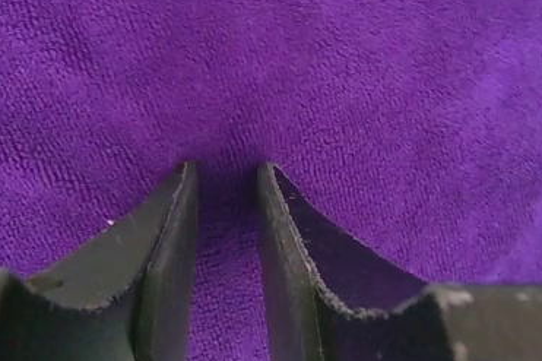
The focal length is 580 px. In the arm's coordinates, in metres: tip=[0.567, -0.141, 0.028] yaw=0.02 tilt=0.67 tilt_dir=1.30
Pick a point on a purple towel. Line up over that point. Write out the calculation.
Purple towel: at (386, 10)
Going straight down, the gripper lands at: (225, 175)
Offset right in the picture ≈ 0.037 m
Offset up in the picture ≈ 0.042 m
Picture right, in the arm's axes = (cos(yaw), sin(yaw)) = (cos(0.02), sin(0.02)) = (1.000, 0.020)
Picture up, in the arm's axes = (-sin(yaw), cos(yaw)) = (-0.020, 1.000)
Move = offset right × picture right + offset up × picture up = 0.037 × (1.000, 0.020) + 0.042 × (-0.020, 1.000) = (0.036, 0.043) m
Target = tip + move = (0.567, -0.141) + (0.036, 0.043) = (0.603, -0.098) m
Distance to move = √(0.036² + 0.043²) = 0.056 m
Lined up before the move (within 0.02 m)? 0.056 ≥ 0.02, so no
